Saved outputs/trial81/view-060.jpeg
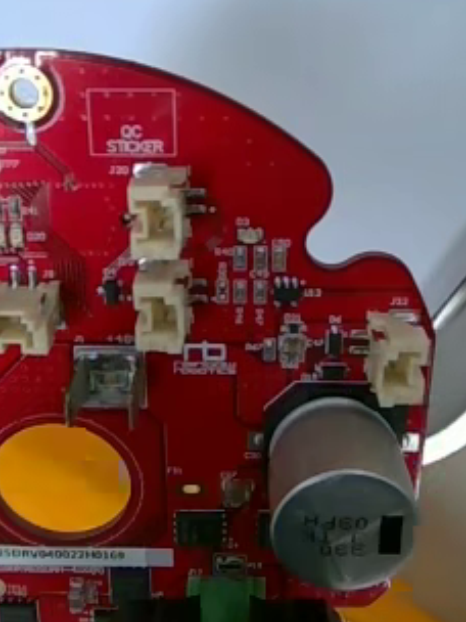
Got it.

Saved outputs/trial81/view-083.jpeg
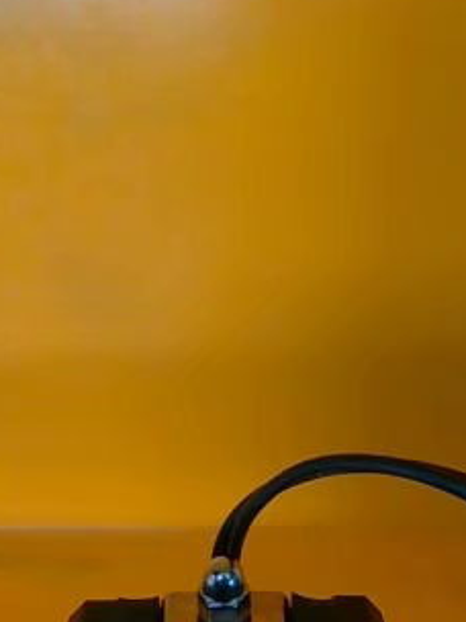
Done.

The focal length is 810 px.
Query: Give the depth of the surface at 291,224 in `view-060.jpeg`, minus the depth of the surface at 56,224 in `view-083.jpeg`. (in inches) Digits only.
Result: -3.8
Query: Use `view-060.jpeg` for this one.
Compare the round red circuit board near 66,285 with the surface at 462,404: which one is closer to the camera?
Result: round red circuit board near 66,285
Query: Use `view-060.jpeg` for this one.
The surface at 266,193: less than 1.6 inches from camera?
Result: no
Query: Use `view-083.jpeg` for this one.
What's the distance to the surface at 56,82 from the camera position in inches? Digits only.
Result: 6.9
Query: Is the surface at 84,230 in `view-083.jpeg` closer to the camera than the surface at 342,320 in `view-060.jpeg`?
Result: no
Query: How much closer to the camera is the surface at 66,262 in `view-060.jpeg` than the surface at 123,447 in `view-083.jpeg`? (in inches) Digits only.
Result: 4.8
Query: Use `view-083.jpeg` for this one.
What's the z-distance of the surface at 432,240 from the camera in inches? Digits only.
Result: 7.5
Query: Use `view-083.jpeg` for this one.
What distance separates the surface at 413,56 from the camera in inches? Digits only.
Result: 6.7
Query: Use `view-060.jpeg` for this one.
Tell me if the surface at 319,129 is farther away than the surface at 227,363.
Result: yes
